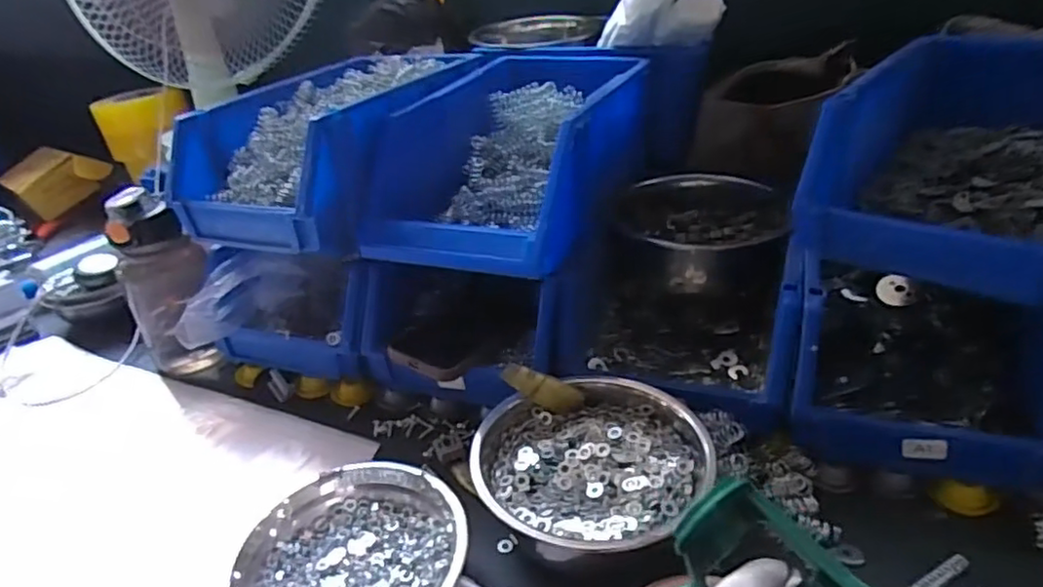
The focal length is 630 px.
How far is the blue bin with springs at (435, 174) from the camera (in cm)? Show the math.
Edge pixels: (374, 159), (638, 159)
Real span ≈ 28.6 cm
Apparent span = 638 − 374 = 264 px
Depth = focal length × real span / apparent span = 630 × 28.6 / 264 = 68.2 cm
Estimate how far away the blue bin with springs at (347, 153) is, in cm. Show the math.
Edge pixels: (168, 202), (488, 57)
Real span ≈ 40.1 cm
Apparent span = √((488 − 168)² + (202 − 57)²) = 351 px
Depth = focal length × real span / apparent span = 630 × 40.1 / 351 = 72.0 cm
